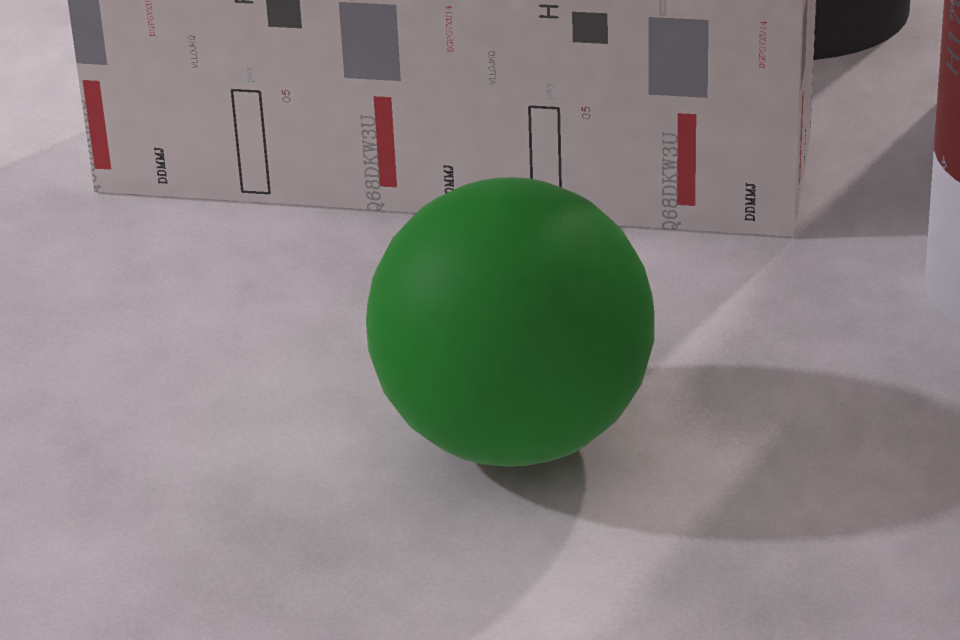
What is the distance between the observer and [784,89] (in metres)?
0.640

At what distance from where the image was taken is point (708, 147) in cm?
65.4

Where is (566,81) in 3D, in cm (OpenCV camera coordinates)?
(2.3, -6.3, 65.1)

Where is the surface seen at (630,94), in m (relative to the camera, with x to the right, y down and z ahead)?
(0.039, -0.059, 0.650)

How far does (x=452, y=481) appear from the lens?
1.895 feet

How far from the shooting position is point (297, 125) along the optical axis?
674 millimetres

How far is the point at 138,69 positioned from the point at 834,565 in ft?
0.807

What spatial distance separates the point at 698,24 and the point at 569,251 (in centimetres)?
11.4

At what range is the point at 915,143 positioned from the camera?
0.706 m

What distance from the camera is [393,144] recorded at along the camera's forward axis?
0.672 metres

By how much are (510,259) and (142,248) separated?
0.163 m

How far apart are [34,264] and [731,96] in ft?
0.629

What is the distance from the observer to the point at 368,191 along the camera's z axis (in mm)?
681

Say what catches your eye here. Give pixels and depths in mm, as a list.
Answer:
- ball (510,322): 539 mm

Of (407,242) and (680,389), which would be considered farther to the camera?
(680,389)

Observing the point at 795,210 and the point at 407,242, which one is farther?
the point at 795,210

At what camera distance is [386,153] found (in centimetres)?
67.4

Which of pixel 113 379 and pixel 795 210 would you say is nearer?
pixel 113 379
